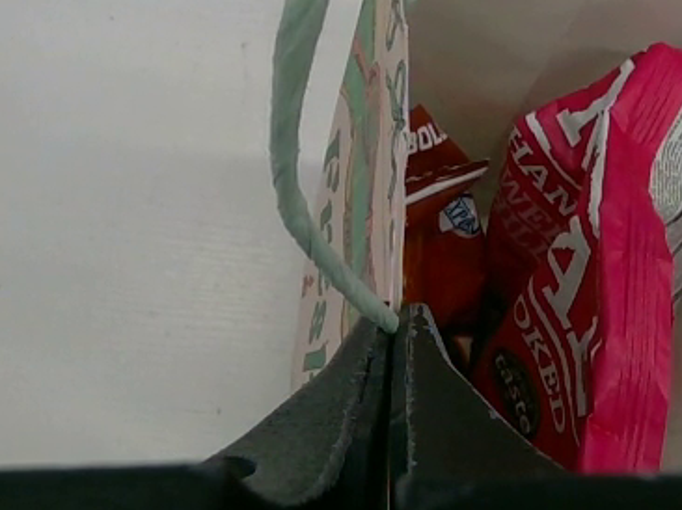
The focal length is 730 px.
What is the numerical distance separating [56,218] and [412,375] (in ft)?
1.12

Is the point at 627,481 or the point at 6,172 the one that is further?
the point at 6,172

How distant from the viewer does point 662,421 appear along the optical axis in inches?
6.62

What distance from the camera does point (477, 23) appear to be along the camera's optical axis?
226 mm

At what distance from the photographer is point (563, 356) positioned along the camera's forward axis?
189 mm

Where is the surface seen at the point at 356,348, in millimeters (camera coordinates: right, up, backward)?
(3, -15, -122)

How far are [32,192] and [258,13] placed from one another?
15.9cm

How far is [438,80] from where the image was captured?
254mm

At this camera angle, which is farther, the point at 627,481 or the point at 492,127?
the point at 492,127

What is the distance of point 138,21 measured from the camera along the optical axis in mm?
431

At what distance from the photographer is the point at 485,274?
0.27 m

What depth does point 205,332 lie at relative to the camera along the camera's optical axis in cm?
39.4

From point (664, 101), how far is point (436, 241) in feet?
0.32

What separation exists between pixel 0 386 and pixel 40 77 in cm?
16.8

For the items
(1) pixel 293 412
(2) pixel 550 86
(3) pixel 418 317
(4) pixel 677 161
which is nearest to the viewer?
(1) pixel 293 412

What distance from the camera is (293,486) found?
71 millimetres

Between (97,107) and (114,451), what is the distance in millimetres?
185

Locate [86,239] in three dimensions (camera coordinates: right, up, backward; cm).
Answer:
(-13.3, 0.9, -40.5)

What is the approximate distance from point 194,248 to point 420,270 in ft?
0.58

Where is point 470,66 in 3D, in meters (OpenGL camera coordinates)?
(0.045, 0.066, -0.245)

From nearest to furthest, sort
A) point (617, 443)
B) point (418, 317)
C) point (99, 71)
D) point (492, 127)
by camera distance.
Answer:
point (418, 317)
point (617, 443)
point (492, 127)
point (99, 71)

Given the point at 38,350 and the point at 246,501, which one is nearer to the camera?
the point at 246,501

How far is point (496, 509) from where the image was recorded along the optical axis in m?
0.04
